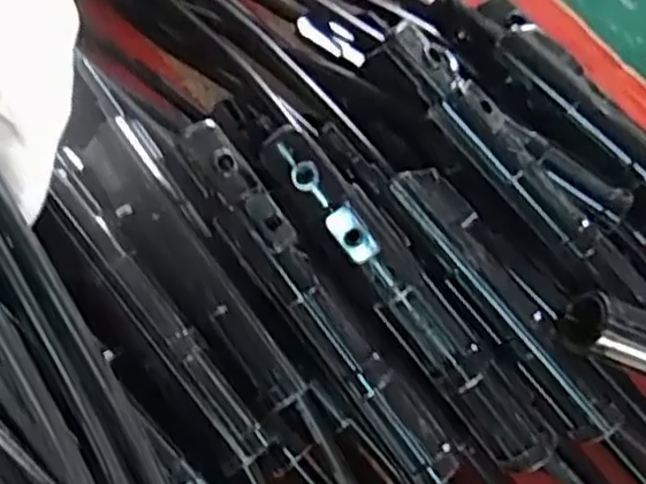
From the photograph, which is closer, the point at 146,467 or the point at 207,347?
the point at 146,467

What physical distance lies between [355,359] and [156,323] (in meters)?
0.091

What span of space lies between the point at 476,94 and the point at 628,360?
0.464 ft

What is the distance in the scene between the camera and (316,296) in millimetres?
364

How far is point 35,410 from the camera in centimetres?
28.3

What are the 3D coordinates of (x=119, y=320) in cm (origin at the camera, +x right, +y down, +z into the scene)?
(-9.1, 3.5, 34.7)

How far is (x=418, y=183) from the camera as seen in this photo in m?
0.379

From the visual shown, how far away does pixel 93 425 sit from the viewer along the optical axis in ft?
0.981

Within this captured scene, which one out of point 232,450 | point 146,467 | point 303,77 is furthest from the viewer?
point 303,77

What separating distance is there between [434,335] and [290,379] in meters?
0.071

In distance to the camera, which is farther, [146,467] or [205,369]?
[205,369]

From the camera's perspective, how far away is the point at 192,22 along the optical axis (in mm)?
442

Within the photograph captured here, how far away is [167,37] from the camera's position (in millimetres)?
447

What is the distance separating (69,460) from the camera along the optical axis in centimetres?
28.8

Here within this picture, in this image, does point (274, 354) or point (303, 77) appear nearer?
point (274, 354)

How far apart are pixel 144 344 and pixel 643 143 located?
10.92 inches

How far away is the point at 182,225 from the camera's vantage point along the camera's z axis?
0.365 m

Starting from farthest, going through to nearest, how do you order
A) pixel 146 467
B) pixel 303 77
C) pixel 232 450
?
pixel 303 77 → pixel 232 450 → pixel 146 467

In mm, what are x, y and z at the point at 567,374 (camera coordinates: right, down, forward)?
(113, 62, 386)

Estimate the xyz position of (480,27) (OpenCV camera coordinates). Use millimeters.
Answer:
(82, -114, 426)

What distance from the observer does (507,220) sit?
1.322ft

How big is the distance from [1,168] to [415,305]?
19.1cm

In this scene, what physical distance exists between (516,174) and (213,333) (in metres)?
0.167
